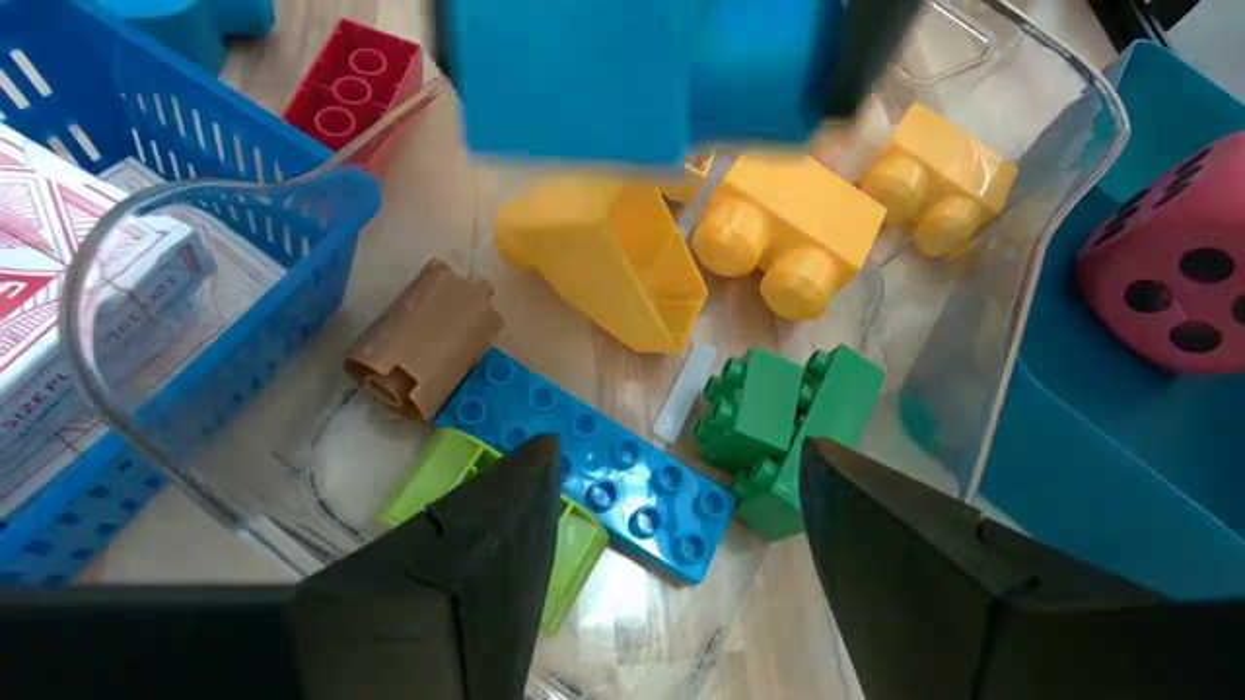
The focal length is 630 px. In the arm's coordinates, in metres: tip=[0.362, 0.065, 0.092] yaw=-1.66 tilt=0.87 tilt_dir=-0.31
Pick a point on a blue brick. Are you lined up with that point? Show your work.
Blue brick: at (664, 508)
Going straight down, the gripper lands at: (584, 552)
Offset right in the picture ~ 0.027 m
Offset up in the picture ~ 0.016 m
Picture right, in the arm's axes = (cos(yaw), sin(yaw)) = (cos(-1.66), sin(-1.66)) = (-0.089, -0.996)
Picture up, in the arm's axes = (-sin(yaw), cos(yaw)) = (0.996, -0.089)
Move = offset right * picture right + offset up * picture up = 0.027 * (-0.089, -0.996) + 0.016 * (0.996, -0.089) = (0.014, -0.028) m
Goal = tip + move = (0.362, 0.065) + (0.014, -0.028) = (0.376, 0.037) m
Length of the move = sqrt(0.014**2 + (-0.028)**2) = 0.031 m
Lined up (within 0.02 m)? 0.031 >= 0.02, so no
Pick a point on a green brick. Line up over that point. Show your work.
Green brick: at (845, 378)
Going straight down, the gripper lands at: (584, 552)
Offset right in the picture ~ 0.085 m
Offset up in the picture ~ 0.059 m
Picture right, in the arm's axes = (cos(yaw), sin(yaw)) = (cos(-1.66), sin(-1.66)) = (-0.089, -0.996)
Picture up, in the arm's axes = (-sin(yaw), cos(yaw)) = (0.996, -0.089)
Move = offset right * picture right + offset up * picture up = 0.085 * (-0.089, -0.996) + 0.059 * (0.996, -0.089) = (0.051, -0.090) m
Goal = tip + move = (0.362, 0.065) + (0.051, -0.090) = (0.413, -0.025) m
Length of the move = sqrt(0.051**2 + (-0.090)**2) = 0.103 m
Lined up to begin with (within 0.02 m)? 0.103 >= 0.02, so no
